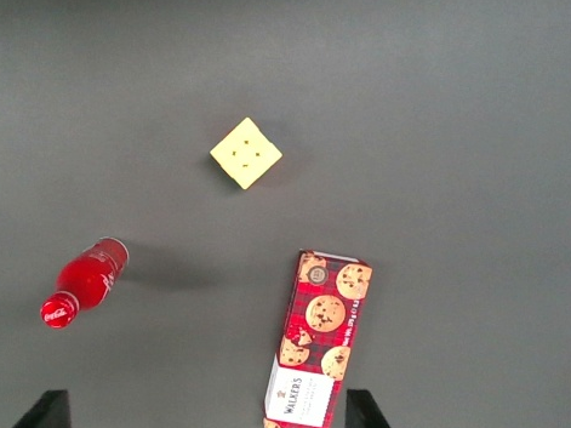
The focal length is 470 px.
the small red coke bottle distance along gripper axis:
29.9 cm
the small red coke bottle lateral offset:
Left by 13.5 cm
